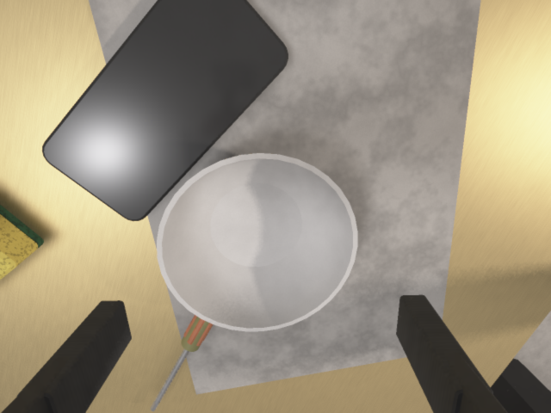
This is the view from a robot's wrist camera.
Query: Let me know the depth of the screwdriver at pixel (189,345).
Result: 24.6 centimetres
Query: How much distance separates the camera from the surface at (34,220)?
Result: 21.5 centimetres
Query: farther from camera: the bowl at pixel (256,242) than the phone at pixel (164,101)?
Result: yes
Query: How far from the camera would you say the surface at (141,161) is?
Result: 19.9 centimetres
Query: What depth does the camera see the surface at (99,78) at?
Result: 18.0 centimetres
